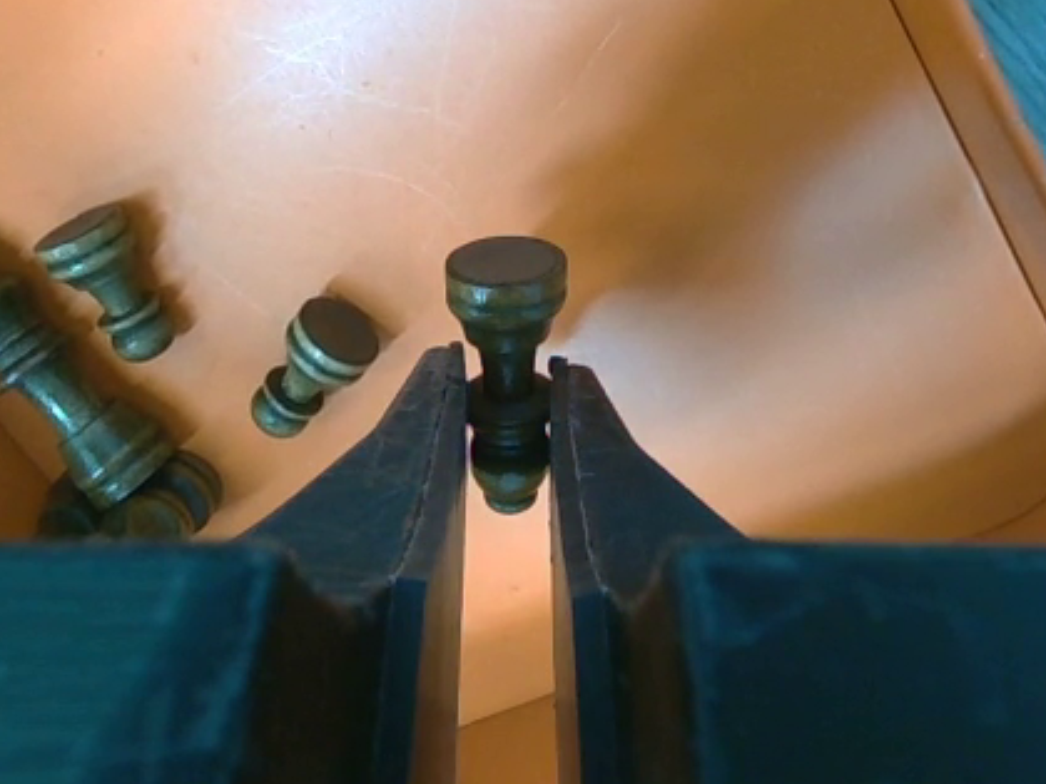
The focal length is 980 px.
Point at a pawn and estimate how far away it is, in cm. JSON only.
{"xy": [334, 344], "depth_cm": 16.7}
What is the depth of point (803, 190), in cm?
15.8
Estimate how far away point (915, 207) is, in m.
0.157
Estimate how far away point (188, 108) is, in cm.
16.6
